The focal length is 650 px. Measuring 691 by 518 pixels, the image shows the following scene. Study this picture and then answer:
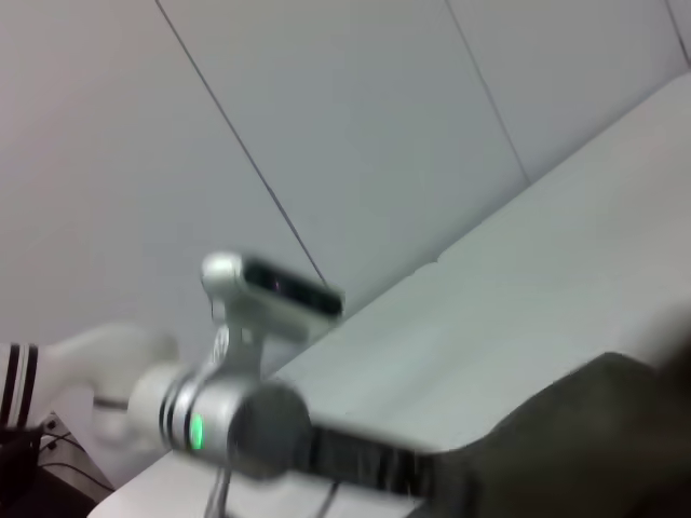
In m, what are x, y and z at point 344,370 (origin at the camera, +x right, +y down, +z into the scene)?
(-0.008, 0.140, 0.832)

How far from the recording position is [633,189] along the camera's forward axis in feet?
2.803

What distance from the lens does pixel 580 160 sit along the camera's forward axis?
105.4 cm

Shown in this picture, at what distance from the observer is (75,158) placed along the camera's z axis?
82.1 cm

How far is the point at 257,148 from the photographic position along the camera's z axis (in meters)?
0.910

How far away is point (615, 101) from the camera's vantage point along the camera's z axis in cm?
113.7

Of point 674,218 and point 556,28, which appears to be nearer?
point 674,218

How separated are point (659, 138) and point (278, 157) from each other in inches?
21.72

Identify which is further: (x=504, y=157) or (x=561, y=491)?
(x=504, y=157)

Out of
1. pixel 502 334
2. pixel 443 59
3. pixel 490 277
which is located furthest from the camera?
pixel 443 59

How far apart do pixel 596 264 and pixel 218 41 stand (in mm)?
552

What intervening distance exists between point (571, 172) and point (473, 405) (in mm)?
550

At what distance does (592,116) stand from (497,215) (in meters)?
0.265

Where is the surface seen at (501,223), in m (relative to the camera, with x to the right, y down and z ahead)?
(0.227, -0.057, 0.994)

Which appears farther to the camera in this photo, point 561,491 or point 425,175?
point 425,175

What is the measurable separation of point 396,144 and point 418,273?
20.0cm

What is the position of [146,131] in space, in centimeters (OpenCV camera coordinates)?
(-26.5, -16.8, 84.9)

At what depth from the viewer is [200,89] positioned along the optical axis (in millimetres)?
868

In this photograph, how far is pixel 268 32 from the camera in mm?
890

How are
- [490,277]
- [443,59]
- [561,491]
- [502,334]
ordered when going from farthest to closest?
[443,59] > [490,277] > [502,334] > [561,491]

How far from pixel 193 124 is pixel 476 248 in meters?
0.436

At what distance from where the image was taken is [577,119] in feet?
3.649

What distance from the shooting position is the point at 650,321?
58.4 cm
